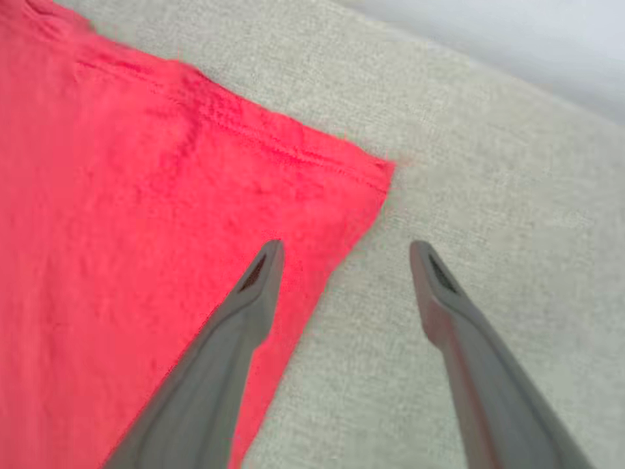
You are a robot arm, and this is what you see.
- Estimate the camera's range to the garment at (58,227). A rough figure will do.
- Roughly 17 centimetres
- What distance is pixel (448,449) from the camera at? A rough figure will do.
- Roughly 16 centimetres
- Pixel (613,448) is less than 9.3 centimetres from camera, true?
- No
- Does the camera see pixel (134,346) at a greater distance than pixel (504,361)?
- Yes
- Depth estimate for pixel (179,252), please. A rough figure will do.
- Roughly 17 centimetres
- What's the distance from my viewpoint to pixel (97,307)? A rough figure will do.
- Roughly 17 centimetres
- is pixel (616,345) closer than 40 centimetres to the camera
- Yes
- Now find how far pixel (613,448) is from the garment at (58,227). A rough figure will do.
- Roughly 33 centimetres
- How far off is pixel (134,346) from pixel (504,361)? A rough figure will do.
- Roughly 17 centimetres
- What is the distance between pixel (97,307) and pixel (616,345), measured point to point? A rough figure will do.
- Roughly 29 centimetres
